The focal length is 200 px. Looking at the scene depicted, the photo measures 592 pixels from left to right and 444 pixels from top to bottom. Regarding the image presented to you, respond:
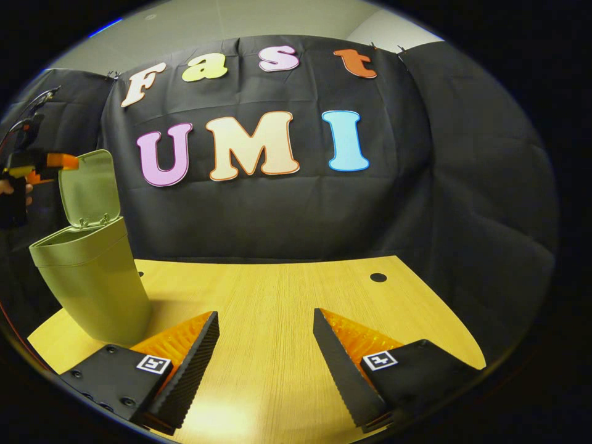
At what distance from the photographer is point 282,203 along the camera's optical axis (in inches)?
30.17

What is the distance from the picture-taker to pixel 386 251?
84.4 cm

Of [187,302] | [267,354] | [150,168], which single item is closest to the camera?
[267,354]

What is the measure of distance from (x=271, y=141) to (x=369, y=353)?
2.573ft

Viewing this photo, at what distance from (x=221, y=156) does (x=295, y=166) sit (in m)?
0.292

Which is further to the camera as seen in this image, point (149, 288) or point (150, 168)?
point (150, 168)

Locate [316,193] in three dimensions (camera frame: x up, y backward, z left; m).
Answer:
(0.125, -0.766, -0.081)

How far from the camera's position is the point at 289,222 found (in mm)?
784

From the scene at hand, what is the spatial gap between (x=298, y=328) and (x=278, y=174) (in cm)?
59.4

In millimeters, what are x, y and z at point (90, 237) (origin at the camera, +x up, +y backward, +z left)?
(-15, -192, 318)

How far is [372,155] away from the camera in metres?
0.746

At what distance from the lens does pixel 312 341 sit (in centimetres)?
32.8

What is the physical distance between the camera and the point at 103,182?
0.294 m

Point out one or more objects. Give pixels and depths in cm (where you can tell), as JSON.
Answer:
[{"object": "raised lid", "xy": [87, 188]}, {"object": "counter", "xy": [266, 289], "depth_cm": 51.8}, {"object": "bin", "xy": [86, 284]}]

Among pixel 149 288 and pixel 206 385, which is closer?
pixel 206 385

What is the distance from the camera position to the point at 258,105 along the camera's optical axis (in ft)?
2.300

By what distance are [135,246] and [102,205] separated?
23.69 inches

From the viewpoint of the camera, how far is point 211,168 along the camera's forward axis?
725 mm
